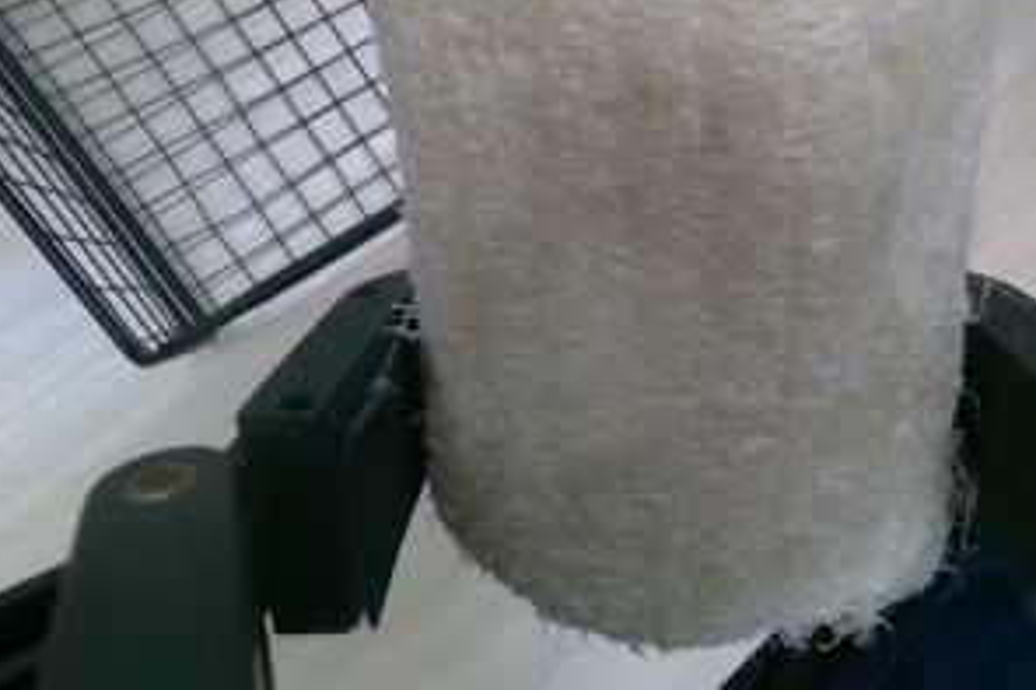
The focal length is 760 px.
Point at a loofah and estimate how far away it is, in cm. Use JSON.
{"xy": [687, 22], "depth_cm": 5.7}
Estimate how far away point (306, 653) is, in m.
0.234
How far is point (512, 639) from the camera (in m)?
0.257
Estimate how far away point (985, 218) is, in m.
0.336
